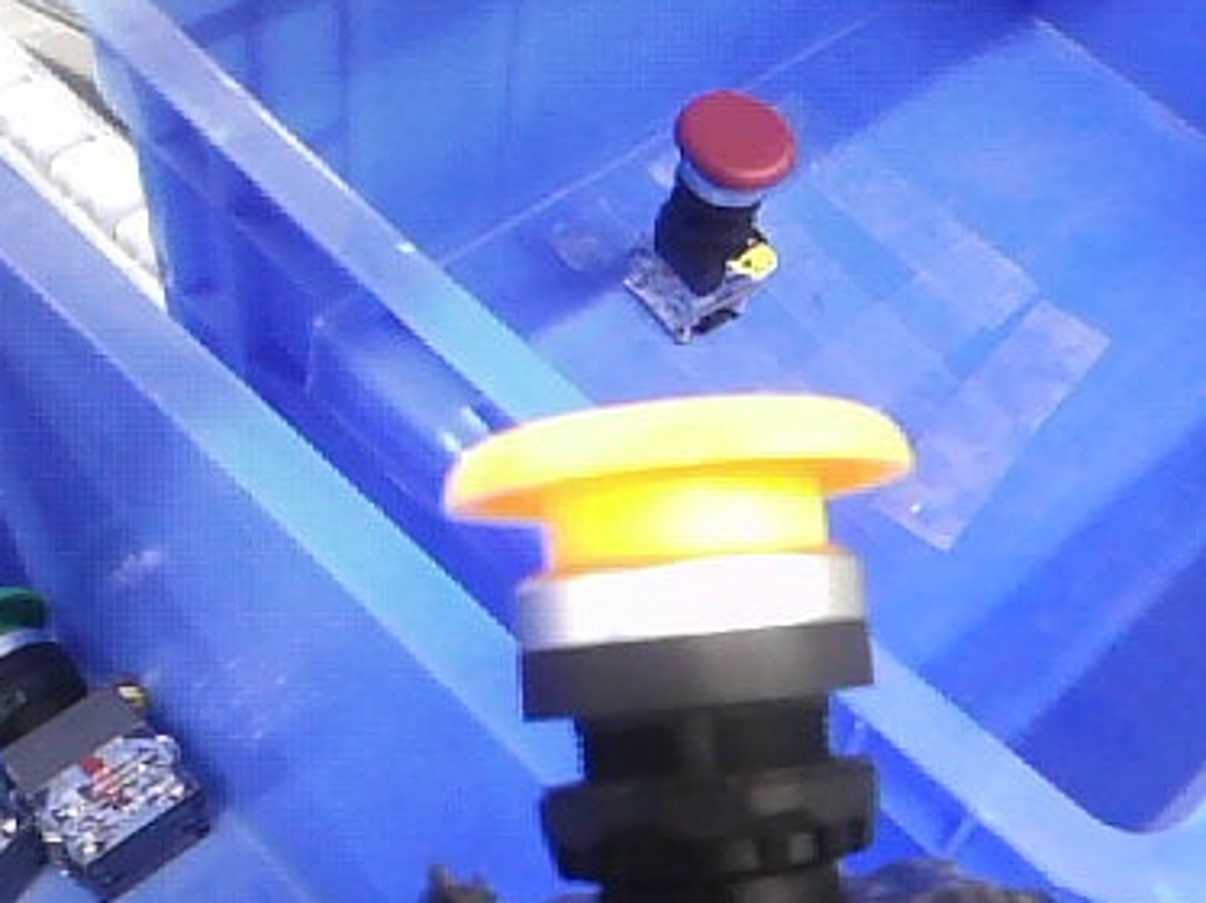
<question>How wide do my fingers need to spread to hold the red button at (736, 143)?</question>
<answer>Something like 3.9cm.</answer>
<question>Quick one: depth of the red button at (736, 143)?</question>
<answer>48.8cm from the camera.</answer>
